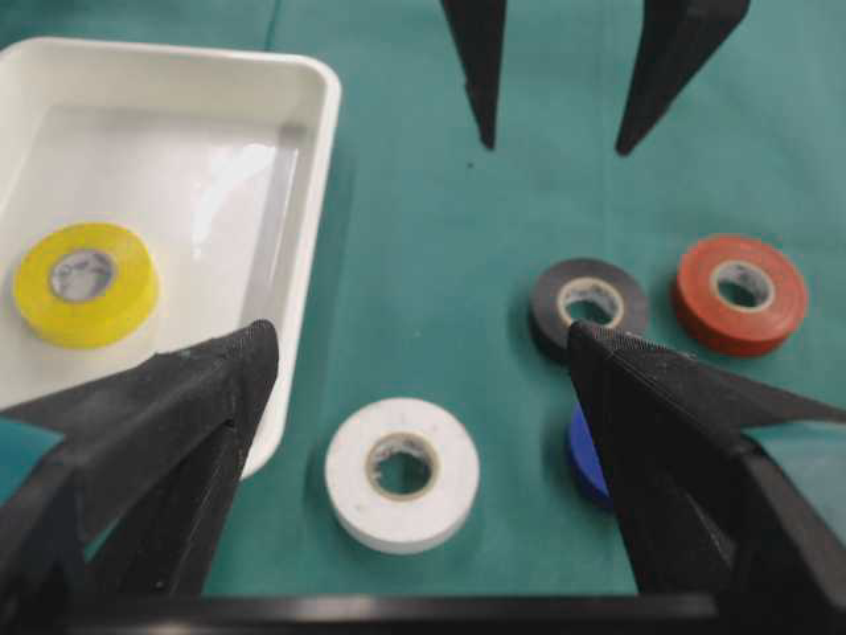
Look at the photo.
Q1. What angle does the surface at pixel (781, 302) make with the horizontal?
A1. About 8°

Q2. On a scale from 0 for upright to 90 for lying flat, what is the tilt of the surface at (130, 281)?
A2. About 85°

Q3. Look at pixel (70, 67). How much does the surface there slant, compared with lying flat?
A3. About 79°

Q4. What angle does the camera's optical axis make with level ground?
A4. About 58°

